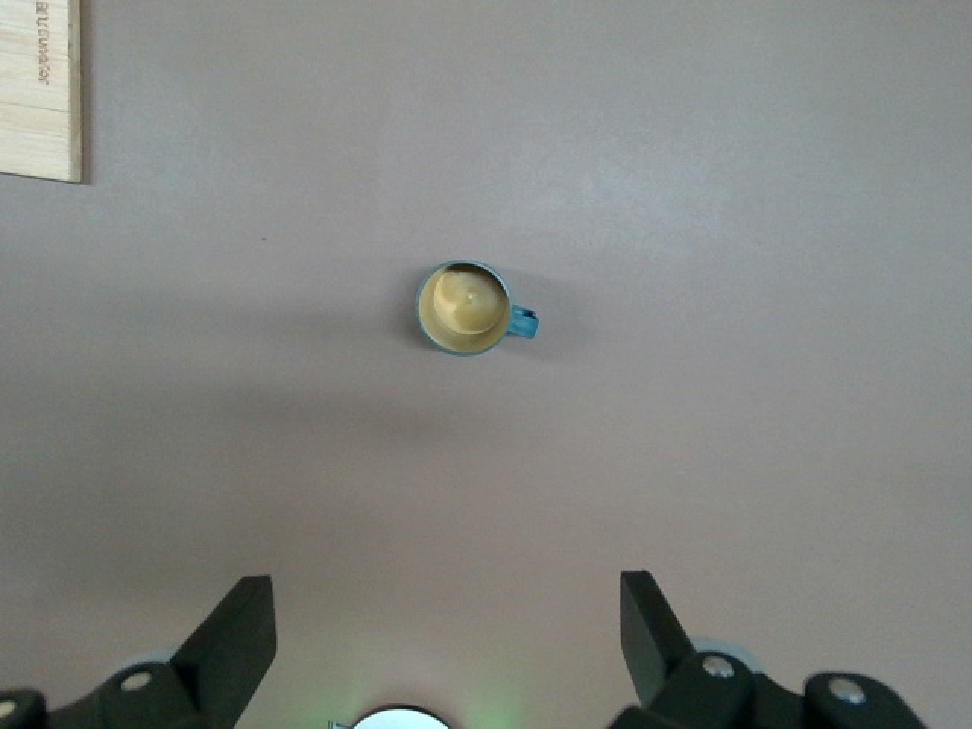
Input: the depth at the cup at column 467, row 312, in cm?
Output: 58.7 cm
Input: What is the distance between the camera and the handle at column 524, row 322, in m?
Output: 0.554 m
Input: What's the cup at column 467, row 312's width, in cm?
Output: 8.9 cm
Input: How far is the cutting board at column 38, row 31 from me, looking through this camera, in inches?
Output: 21.0 in
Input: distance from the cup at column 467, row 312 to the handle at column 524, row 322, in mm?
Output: 66 mm
